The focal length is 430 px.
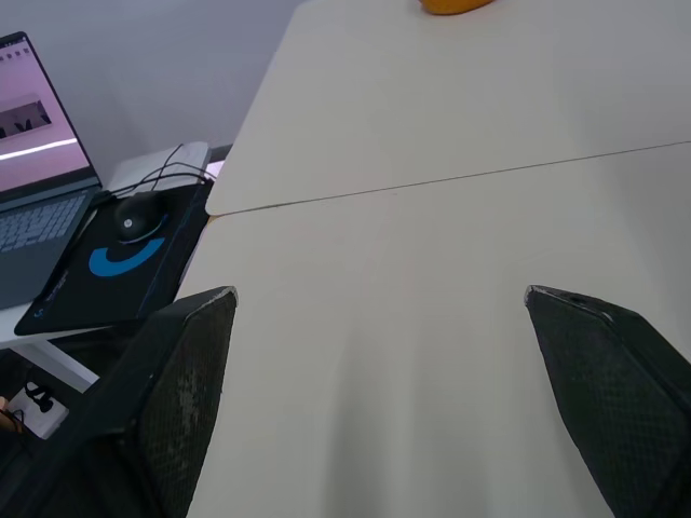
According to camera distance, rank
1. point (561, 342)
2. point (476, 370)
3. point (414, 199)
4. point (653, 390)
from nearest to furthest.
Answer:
point (653, 390)
point (561, 342)
point (476, 370)
point (414, 199)

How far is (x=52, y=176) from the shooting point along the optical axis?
0.609 m

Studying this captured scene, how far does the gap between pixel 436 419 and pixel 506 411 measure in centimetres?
2.5

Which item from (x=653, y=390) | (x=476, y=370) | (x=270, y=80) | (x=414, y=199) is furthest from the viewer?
(x=270, y=80)

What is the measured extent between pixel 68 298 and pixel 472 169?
1.458 feet

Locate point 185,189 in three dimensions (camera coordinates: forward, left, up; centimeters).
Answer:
(56.6, 21.5, 9.3)

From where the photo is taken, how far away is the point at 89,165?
60.5cm

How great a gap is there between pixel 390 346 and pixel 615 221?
0.390 ft

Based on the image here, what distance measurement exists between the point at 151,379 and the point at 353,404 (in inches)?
4.68

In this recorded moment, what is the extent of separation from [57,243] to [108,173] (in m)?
0.163

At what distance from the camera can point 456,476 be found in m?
0.141

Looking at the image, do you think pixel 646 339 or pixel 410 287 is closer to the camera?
pixel 646 339

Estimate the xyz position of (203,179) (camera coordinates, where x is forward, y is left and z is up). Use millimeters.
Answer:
(592, 199, 111)

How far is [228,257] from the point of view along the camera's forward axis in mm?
249

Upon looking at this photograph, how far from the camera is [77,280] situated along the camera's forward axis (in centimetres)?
48.0

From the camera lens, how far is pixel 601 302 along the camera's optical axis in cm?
8.0

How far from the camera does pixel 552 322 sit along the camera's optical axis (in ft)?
0.297

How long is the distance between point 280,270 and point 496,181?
126 mm

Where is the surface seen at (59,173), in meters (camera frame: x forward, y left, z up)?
(0.608, 0.414, 0.124)

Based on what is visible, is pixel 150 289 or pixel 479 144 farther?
pixel 150 289

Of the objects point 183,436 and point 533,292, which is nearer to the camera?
point 183,436

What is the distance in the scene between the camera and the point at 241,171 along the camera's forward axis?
307 millimetres

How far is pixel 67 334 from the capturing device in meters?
0.436
